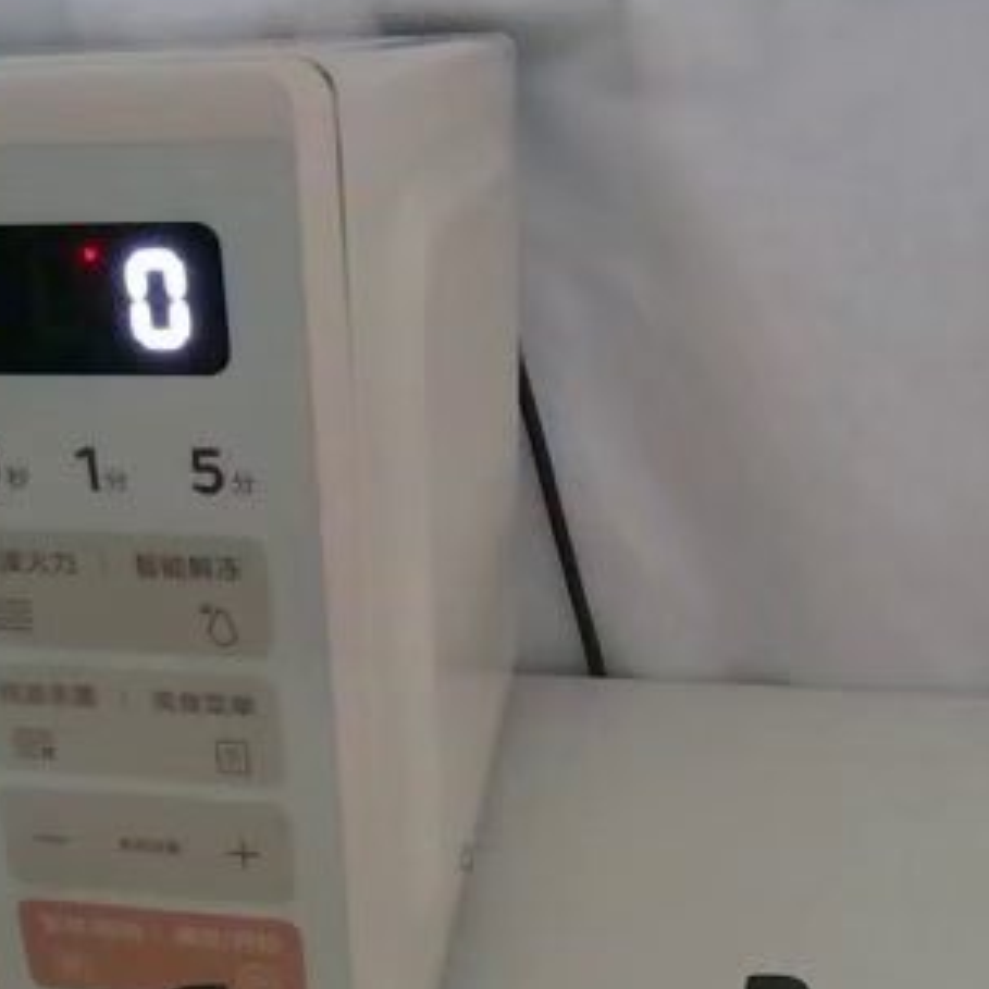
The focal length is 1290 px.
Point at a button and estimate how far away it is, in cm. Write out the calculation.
Location: (102, 948)
Edges: (24, 940), (303, 968)
Size in the image = sqrt((303 - 24)**2 + (968 - 940)**2) = 280 px
Physical size ~ 5.8 cm
Depth = focal length * physical size / size in the image = 1290 * 5.8 / 280 = 26.7 cm
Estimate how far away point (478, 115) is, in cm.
34.9
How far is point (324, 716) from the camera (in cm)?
22.8
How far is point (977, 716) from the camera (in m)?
0.502
